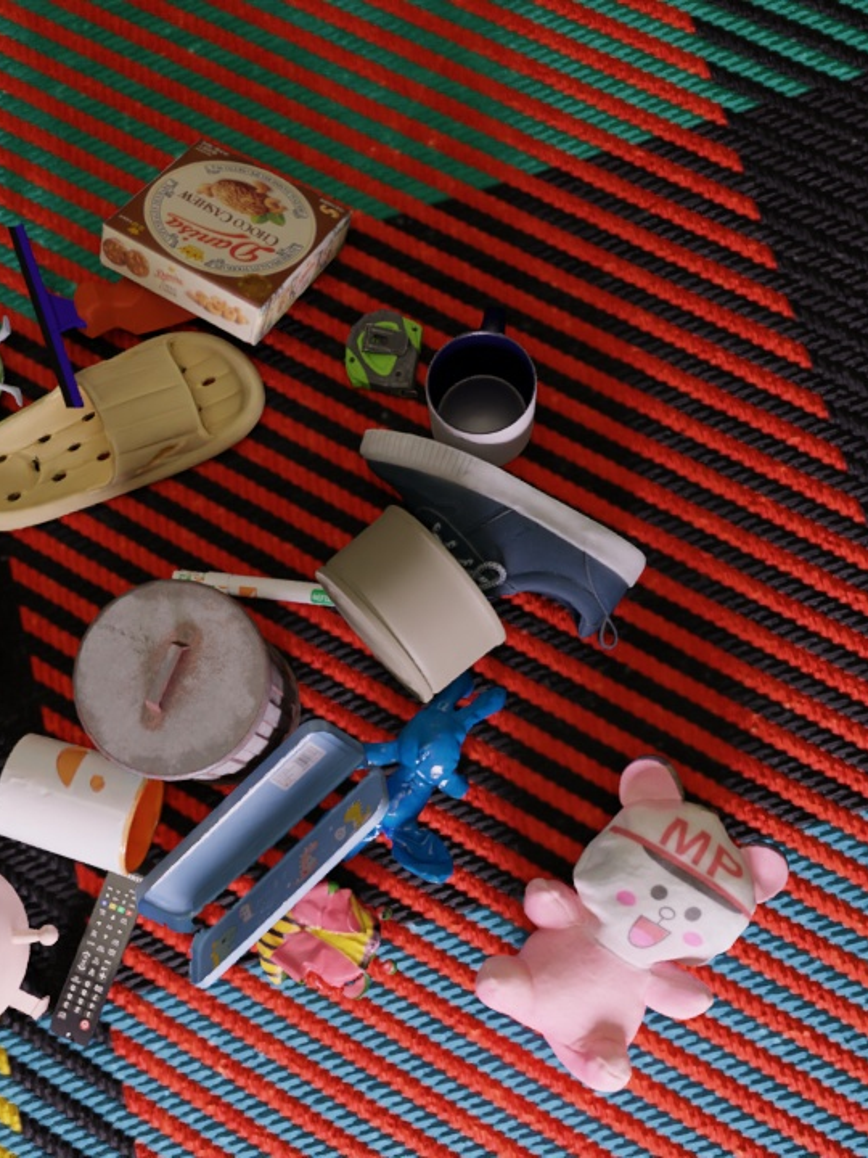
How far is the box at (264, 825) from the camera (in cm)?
104.4
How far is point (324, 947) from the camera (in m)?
1.053
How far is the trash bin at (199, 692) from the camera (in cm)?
103.5
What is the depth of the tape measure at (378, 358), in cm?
115.0
